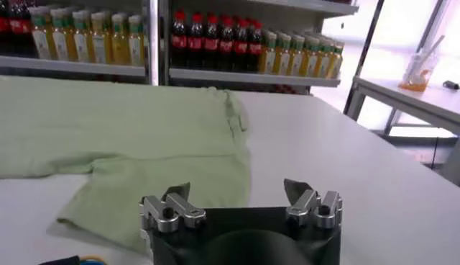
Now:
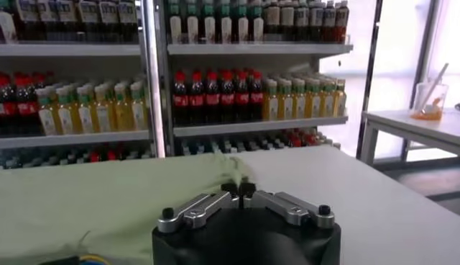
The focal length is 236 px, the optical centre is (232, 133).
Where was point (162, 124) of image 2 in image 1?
[158, 65]
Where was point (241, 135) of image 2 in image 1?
[235, 85]
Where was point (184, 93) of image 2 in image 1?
[183, 34]
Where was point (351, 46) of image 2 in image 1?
[356, 8]
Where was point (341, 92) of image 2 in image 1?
[338, 55]
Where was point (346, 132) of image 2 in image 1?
[335, 96]
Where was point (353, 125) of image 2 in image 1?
[344, 90]
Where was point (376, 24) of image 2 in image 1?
out of view
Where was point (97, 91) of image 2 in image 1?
[94, 18]
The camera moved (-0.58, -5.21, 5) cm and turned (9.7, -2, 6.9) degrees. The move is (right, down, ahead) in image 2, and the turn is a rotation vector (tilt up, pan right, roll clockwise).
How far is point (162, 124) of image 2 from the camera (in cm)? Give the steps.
Same point in image 1: (158, 65)
Lens distortion: small
Without the rotation = (158, 65) rotated by (-9.7, 2, -6.9) degrees = (164, 115)
Shift in y = 115 - 124 = -9 px, too small to triangulate
Depth ≈ 93.2 cm
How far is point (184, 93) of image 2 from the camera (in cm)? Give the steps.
Same point in image 1: (183, 34)
Lens distortion: small
Without the rotation = (183, 34) rotated by (-9.7, 2, -6.9) degrees = (185, 84)
Shift in y = 84 - 93 = -9 px, too small to triangulate
Depth ≈ 105.7 cm
